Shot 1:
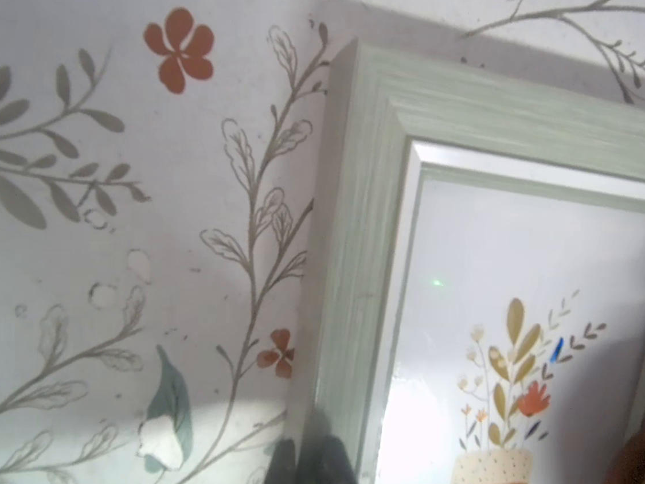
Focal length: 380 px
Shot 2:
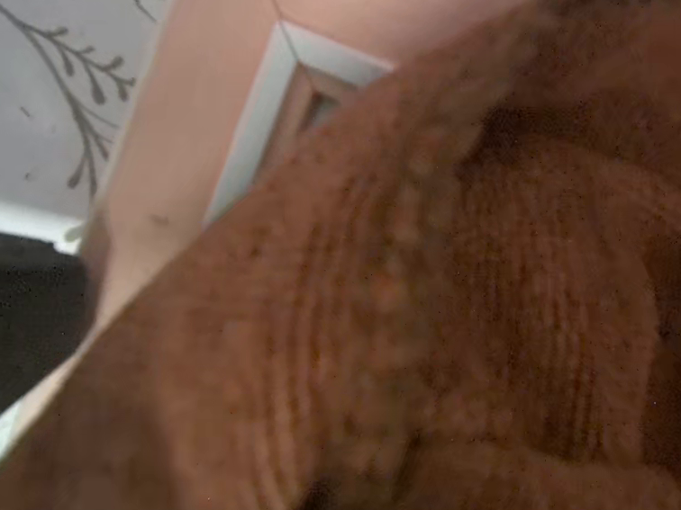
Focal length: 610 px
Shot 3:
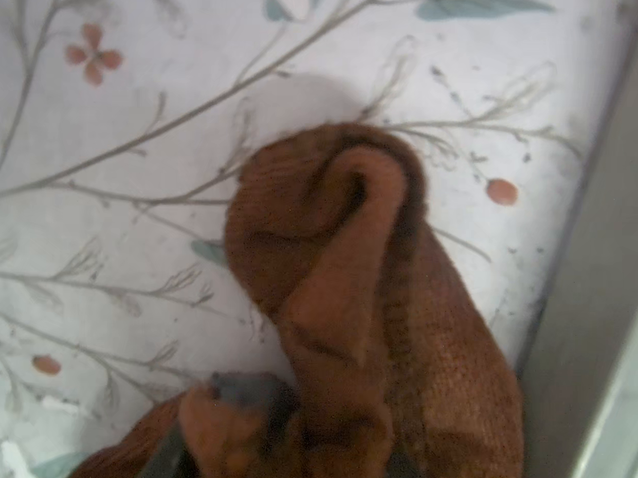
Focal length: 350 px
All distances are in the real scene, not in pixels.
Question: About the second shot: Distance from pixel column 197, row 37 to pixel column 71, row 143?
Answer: Going straight from pixel column 71, row 143 to pixel column 197, row 37 covers 0.043 m.

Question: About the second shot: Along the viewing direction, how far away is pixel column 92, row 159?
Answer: Pixel column 92, row 159 is at a depth of 0.129 m.

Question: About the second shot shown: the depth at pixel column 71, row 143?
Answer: The depth of pixel column 71, row 143 is 0.130 m.

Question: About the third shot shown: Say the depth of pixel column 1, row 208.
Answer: Measured from the camera, pixel column 1, row 208 is 0.081 m away.

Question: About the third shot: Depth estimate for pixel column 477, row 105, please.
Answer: In camera coordinates, pixel column 477, row 105 has a depth of 0.084 m.

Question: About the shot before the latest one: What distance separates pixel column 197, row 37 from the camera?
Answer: The estimated depth of pixel column 197, row 37 from the camera is 0.100 m.

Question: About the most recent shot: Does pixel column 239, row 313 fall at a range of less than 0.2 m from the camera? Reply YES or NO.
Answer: YES

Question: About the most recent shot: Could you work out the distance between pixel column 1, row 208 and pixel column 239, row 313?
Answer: The real-world distance between pixel column 1, row 208 and pixel column 239, row 313 is approximately 0.066 m.

